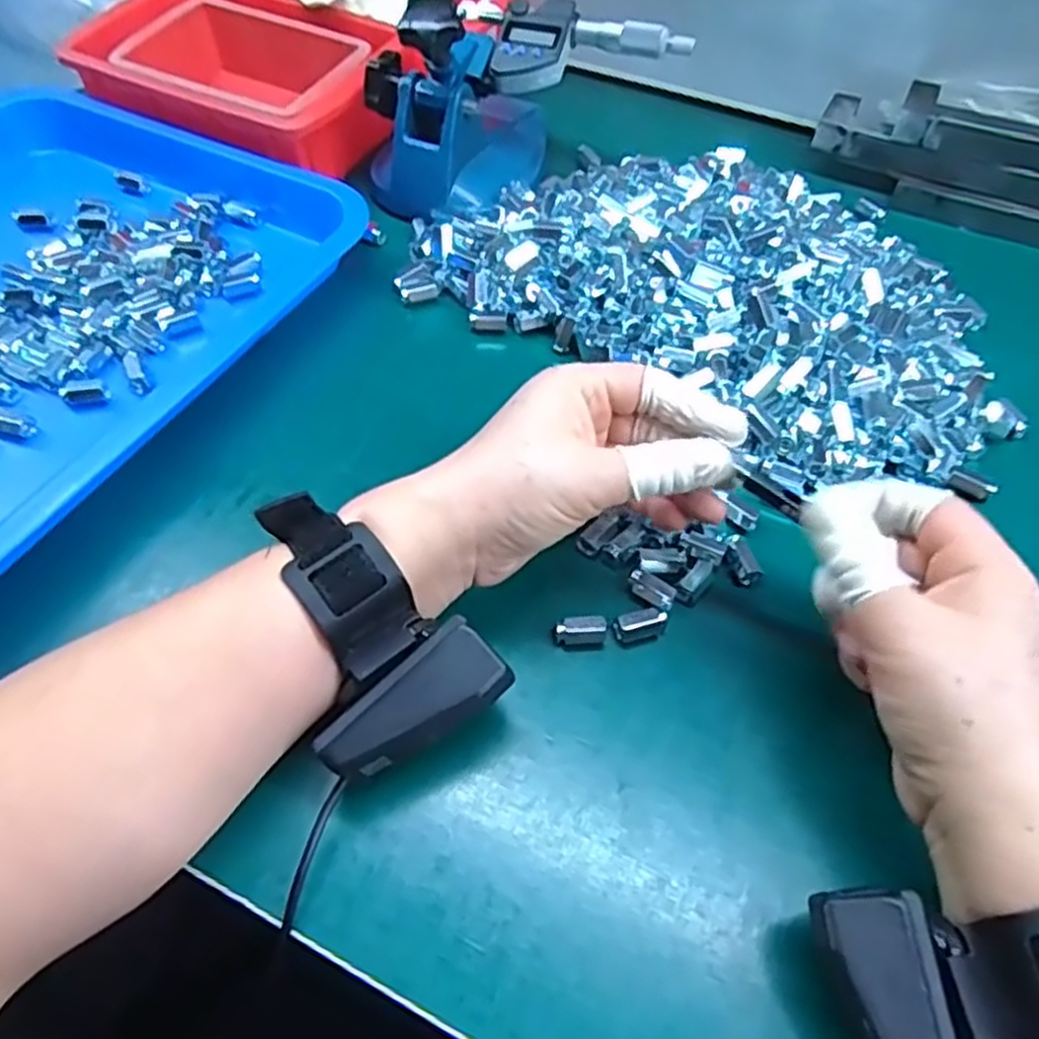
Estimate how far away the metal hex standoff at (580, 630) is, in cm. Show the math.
Edge pixels: (552, 633), (607, 631)
Real size ≈ 2.3 cm
Apparent size = √((607 − 552)² + (633 − 631)²) = 55 px
Focal length ≈ 790 px
Distance = focal length × real size ÷ apparent size = 790 × 2.3 ÷ 55 = 33.0 cm
